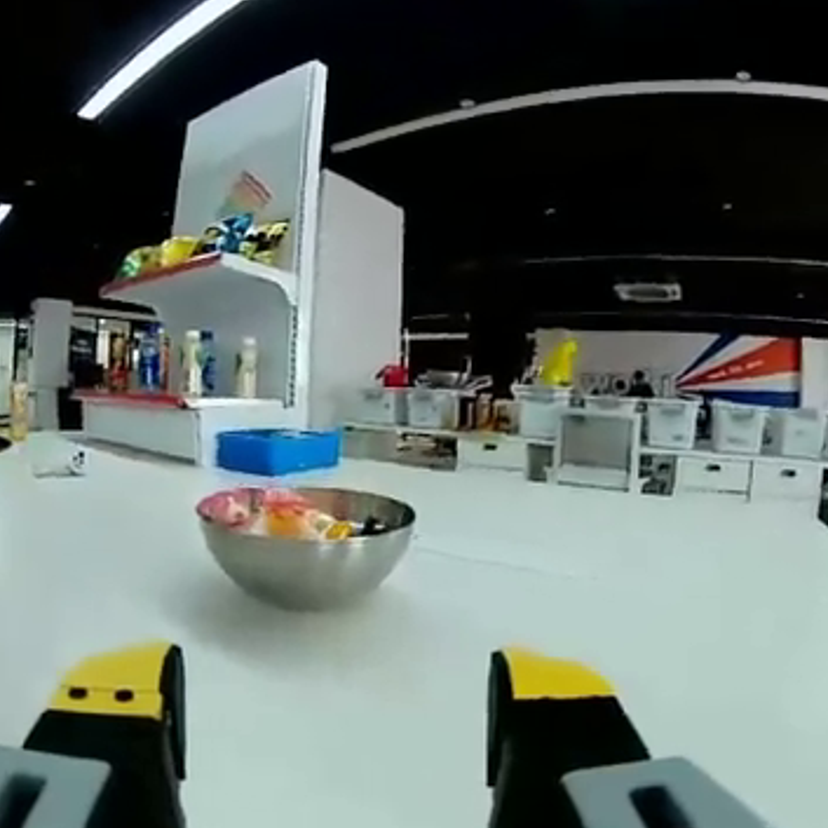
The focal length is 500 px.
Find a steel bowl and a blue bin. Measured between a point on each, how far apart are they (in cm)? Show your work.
Steel bowl: pixel (306, 547), depth ≈ 35.5 cm
Blue bin: pixel (277, 451), depth ≈ 111.5 cm
Gap across the image ≈ 12.6 cm
Depth gap = 111.5 - 35.5 = 76.0 cm
Straight-line distance = √(gap across the image² + depth gap²) = √(12.6² + 76.0²) = 77.0 cm
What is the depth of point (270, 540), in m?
0.35
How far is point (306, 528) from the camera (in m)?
0.42
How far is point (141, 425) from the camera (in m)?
1.32
